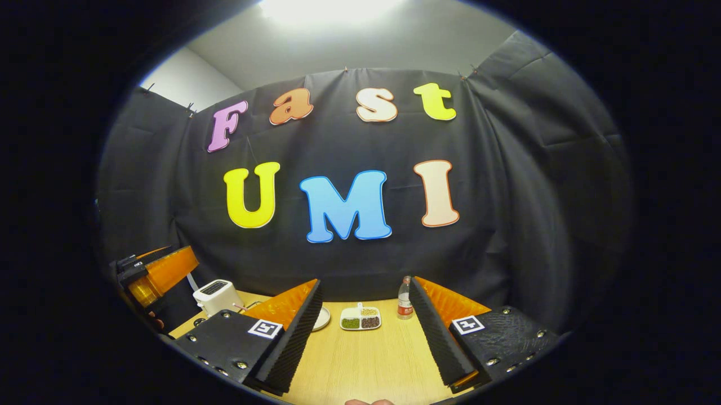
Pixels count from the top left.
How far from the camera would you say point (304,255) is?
about 72.1 cm
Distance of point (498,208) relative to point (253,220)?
about 110.4 cm
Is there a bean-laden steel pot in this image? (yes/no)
no
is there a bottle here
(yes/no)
yes
